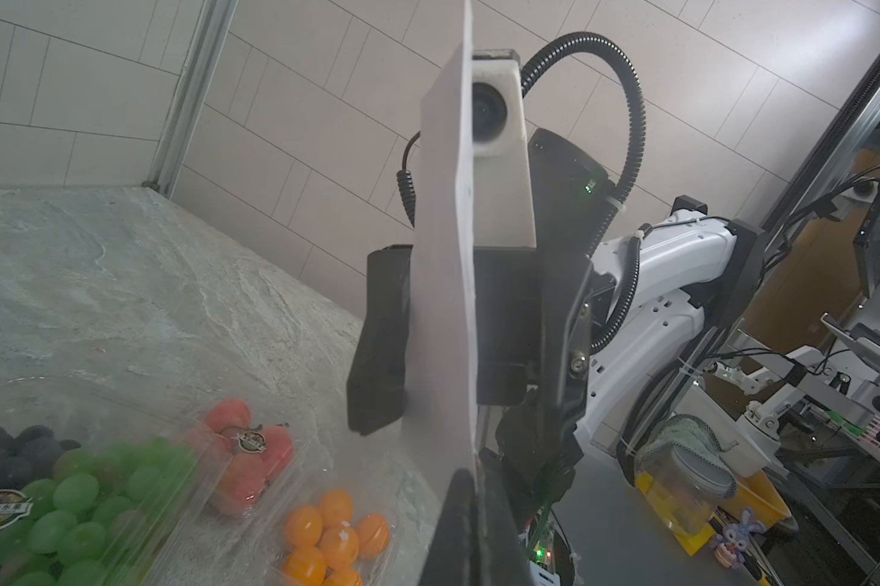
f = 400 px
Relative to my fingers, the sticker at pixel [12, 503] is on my left.
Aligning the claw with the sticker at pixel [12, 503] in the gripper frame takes 229 mm to the left and 105 mm down.
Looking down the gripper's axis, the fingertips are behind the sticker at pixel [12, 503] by 62 mm.
